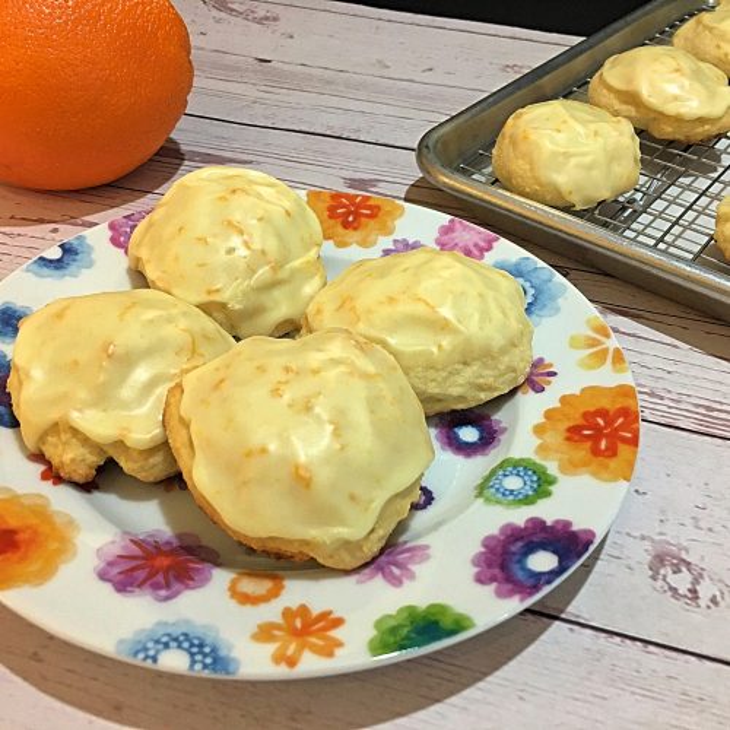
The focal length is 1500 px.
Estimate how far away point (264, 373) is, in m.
0.393
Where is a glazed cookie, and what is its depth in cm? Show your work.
Position in the image: (302, 444)
Edges: (165, 406), (419, 476)
Size in pixels = √((419 − 165)² + (476 − 406)²) = 263 px
Real size ≈ 6.8 cm
Distance = focal length × real size ÷ size in pixels = 1500 × 6.8 ÷ 263 = 38.8 cm
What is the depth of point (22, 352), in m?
0.416
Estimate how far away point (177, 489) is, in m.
0.420
